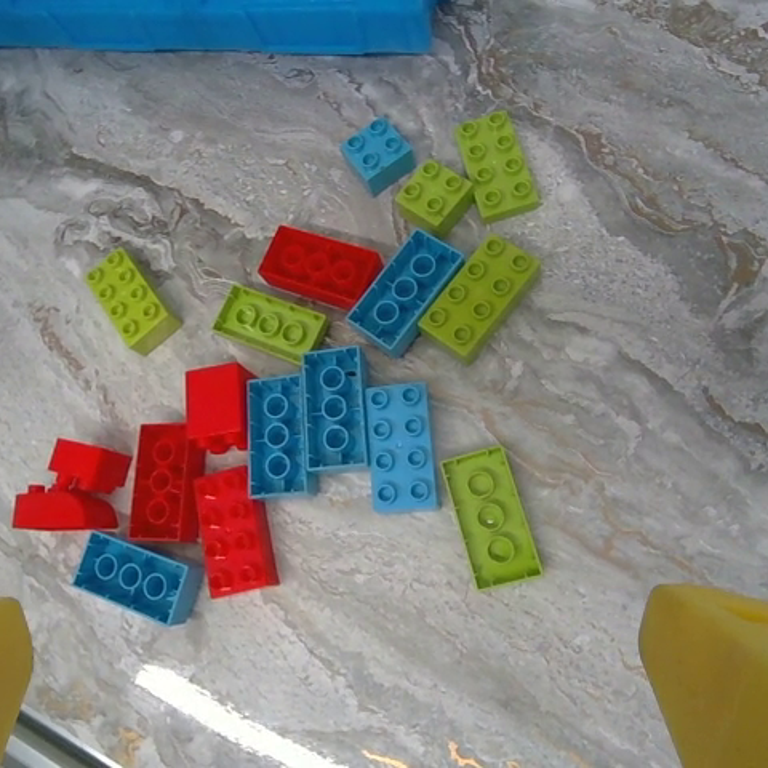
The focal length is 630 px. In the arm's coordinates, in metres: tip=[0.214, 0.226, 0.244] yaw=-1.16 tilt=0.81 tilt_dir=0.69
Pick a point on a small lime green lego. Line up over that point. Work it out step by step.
Small lime green lego: at (492, 152)
Where the gripper would land: (468, 603)
Gap right in the image ≈ 0.037 m
Gap up in the image ≈ 0.241 m
Image right, in the arm's axes = (cos(yaw), sin(yaw)) = (cos(-1.16), sin(-1.16)) = (0.399, -0.917)
Image up, in the arm's axes = (-sin(yaw), cos(yaw)) = (0.917, 0.399)
Move = gap right · image right + gap up · image up = 0.037 · (0.399, -0.917) + 0.241 · (0.917, 0.399) = (0.236, 0.062) m
Target = tip + move = (0.214, 0.226) + (0.236, 0.062) = (0.450, 0.288) m
Length of the move = √(0.236² + 0.062²) = 0.244 m
Lined up before the move (within 0.02 m)? 0.244 ≥ 0.02, so no
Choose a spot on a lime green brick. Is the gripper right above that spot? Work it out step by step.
Lime green brick: at (119, 284)
Where the gripper would land: (468, 603)
Gap right in the image ≈ -0.193 m
Gap up in the image ≈ 0.192 m
Image right, in the arm's axes = (cos(yaw), sin(yaw)) = (cos(-1.16), sin(-1.16)) = (0.399, -0.917)
Image up, in the arm's axes = (-sin(yaw), cos(yaw)) = (0.917, 0.399)
Move = gap right · image right + gap up · image up = -0.193 · (0.399, -0.917) + 0.192 · (0.917, 0.399) = (0.099, 0.254) m
Target = tip + move = (0.214, 0.226) + (0.099, 0.254) = (0.313, 0.480) m
Length of the move = √(0.099² + 0.254²) = 0.273 m
Lined up (within 0.02 m)? 0.273 ≥ 0.02, so no
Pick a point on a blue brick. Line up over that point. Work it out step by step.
Blue brick: at (399, 296)
Where the gripper would land: (468, 603)
Gap right in the image ≈ -0.020 m
Gap up in the image ≈ 0.157 m
Image right, in the arm's axes = (cos(yaw), sin(yaw)) = (cos(-1.16), sin(-1.16)) = (0.399, -0.917)
Image up, in the arm's axes = (-sin(yaw), cos(yaw)) = (0.917, 0.399)
Move = gap right · image right + gap up · image up = -0.020 · (0.399, -0.917) + 0.157 · (0.917, 0.399) = (0.136, 0.081) m
Target = tip + move = (0.214, 0.226) + (0.136, 0.081) = (0.350, 0.307) m
Length of the move = √(0.136² + 0.081²) = 0.158 m
Lined up before the move (within 0.02 m)? 0.158 ≥ 0.02, so no
